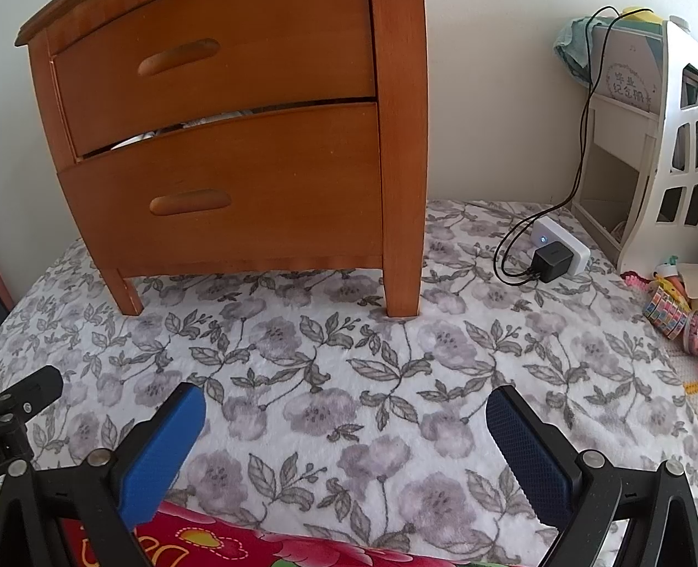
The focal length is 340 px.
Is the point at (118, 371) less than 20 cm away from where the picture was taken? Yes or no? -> No.
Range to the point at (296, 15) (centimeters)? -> Somewhere near 23.1 cm.
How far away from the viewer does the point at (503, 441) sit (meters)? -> I'd say 0.096 m.
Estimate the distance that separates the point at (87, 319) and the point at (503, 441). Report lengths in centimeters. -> It's about 64.9 cm.
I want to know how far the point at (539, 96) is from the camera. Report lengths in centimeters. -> Approximately 55.0 cm.
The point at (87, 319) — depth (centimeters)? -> 47.6 cm.
